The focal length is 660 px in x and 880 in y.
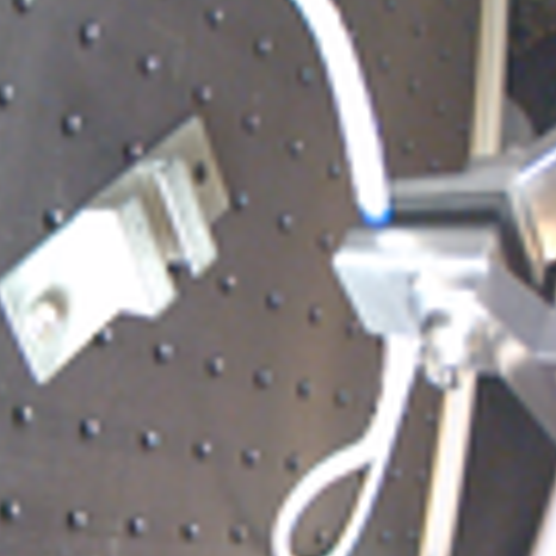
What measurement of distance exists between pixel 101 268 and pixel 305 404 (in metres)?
0.109

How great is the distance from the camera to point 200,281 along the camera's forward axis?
0.243m

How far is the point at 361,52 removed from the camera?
0.298 metres

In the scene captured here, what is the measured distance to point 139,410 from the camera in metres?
0.227

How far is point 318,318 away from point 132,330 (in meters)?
0.092

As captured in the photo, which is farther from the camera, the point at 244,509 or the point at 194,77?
the point at 244,509

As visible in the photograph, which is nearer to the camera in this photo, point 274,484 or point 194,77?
point 194,77

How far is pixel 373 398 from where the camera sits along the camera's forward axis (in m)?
0.313

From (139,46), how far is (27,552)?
136 millimetres

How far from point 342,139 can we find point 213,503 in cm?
13.2

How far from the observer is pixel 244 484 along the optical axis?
0.857 ft

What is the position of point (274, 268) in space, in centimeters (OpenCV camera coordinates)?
(-0.1, -0.3, 26.7)

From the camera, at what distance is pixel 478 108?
1.231 ft

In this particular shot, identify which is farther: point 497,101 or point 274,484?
point 497,101

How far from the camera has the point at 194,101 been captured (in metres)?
0.238

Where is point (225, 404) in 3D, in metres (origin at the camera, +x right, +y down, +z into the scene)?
(-0.020, 0.037, 0.253)

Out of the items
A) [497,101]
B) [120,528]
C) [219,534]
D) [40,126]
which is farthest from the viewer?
[497,101]

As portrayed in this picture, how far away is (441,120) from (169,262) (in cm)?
17.8

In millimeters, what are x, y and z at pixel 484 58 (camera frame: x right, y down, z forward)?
(127, -100, 381)

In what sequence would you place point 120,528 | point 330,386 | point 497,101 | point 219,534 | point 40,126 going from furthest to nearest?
point 497,101
point 330,386
point 219,534
point 120,528
point 40,126

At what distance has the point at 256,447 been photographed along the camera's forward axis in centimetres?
26.5

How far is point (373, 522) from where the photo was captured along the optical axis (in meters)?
0.319

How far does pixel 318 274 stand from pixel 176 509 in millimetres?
97
